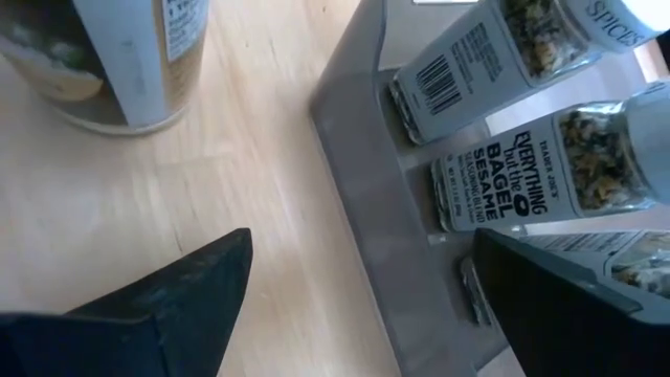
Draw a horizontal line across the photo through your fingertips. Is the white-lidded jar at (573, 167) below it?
No.
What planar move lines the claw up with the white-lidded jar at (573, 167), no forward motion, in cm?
Right: 7.7 cm and up: 2.0 cm.
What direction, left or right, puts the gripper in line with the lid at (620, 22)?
Right.
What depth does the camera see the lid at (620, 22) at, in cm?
About 10.3 cm.
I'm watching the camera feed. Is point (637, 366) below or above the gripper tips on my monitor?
Below.
